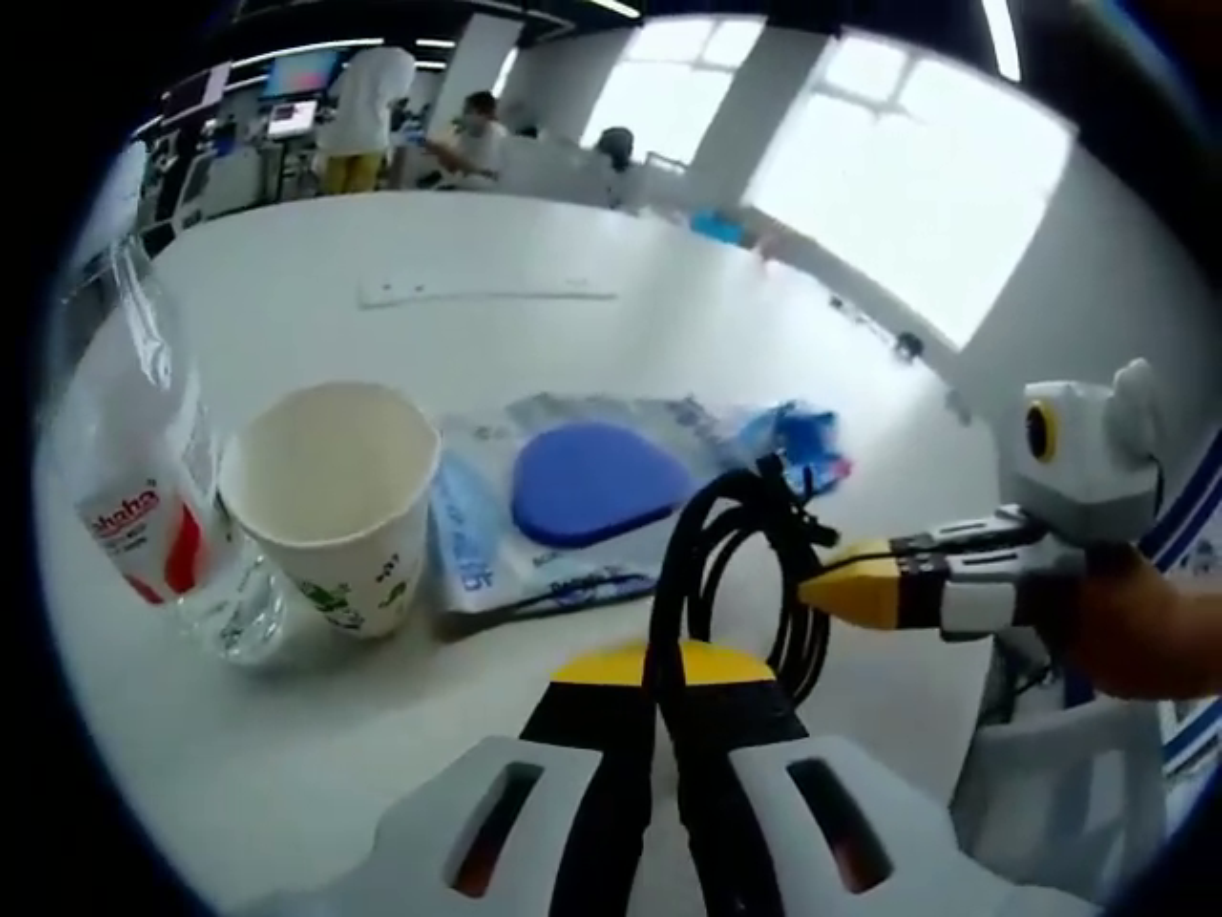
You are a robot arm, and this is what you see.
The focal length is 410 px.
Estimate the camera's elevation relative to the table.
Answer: around 6.7 inches
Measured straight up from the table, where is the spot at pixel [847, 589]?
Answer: around 2.9 inches
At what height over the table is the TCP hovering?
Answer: around 2.2 inches
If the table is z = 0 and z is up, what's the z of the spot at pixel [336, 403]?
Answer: around 3.1 inches
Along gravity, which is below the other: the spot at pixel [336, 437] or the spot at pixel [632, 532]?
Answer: the spot at pixel [632, 532]
